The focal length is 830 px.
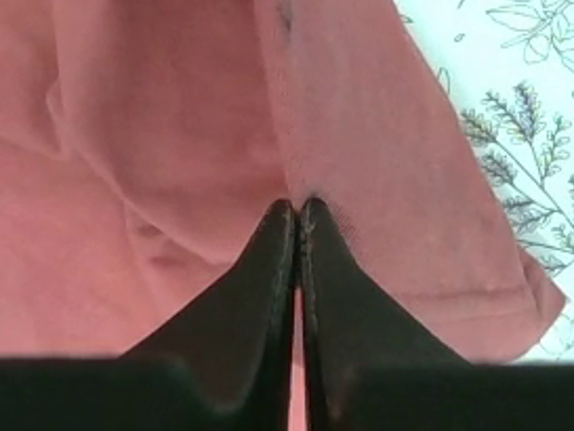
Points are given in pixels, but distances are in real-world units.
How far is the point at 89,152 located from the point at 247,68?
0.048 meters

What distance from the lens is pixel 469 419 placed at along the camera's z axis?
3.3cm

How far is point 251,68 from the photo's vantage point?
223 millimetres

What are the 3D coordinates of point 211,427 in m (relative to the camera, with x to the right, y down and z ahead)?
(-0.004, 0.011, 0.045)

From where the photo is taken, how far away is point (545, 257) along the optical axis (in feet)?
0.948

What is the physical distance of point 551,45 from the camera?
0.251 metres

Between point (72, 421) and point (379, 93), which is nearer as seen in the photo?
point (72, 421)

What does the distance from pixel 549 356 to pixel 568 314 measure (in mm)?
19

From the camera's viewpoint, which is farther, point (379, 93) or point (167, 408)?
point (379, 93)

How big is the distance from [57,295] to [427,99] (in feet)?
0.431

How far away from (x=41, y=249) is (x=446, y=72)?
0.442 ft

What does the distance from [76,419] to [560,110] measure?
9.90 inches

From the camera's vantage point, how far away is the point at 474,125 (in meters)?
0.261

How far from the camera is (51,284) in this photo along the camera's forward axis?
10.33 inches

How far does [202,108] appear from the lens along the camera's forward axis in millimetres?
226

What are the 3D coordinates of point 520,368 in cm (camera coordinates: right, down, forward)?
(1.0, 0.6, 3.5)

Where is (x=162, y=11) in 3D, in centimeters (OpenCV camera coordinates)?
(-3.2, -5.3, 21.2)

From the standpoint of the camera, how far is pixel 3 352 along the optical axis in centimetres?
27.2

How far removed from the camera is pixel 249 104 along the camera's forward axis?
228 mm

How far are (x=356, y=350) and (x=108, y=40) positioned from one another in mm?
146
